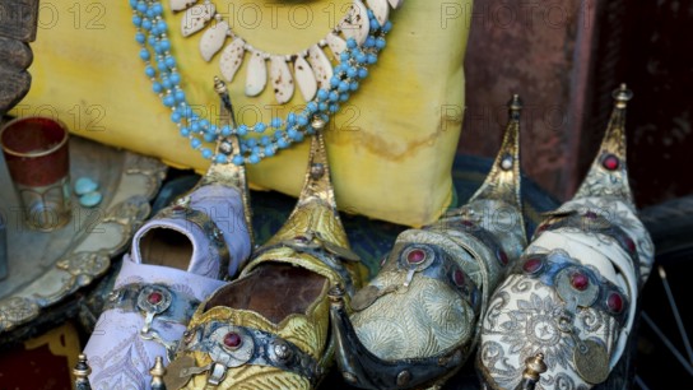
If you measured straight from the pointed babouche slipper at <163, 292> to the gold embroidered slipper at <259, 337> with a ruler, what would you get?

Around 11 centimeters.

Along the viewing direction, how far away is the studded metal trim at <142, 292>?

Roughly 141 centimeters.

